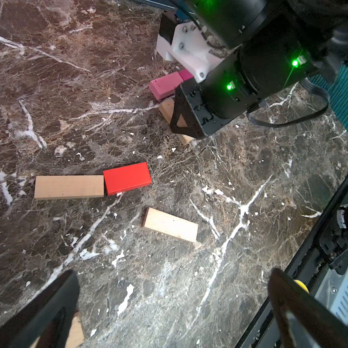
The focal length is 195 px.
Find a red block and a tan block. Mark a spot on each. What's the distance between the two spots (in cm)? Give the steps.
Red block: pixel (126, 178), depth ~ 26.3 cm
Tan block: pixel (69, 187), depth ~ 23.6 cm
Offset in the image plane ~ 6.4 cm
Depth offset = 26.3 - 23.6 = 2.7 cm
Distance = sqrt(offset in the image plane**2 + depth offset**2) = sqrt(6.4**2 + 2.7**2) = 6.9 cm
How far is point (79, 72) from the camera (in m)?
0.303
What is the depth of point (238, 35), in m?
0.149
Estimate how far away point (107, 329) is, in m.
0.218
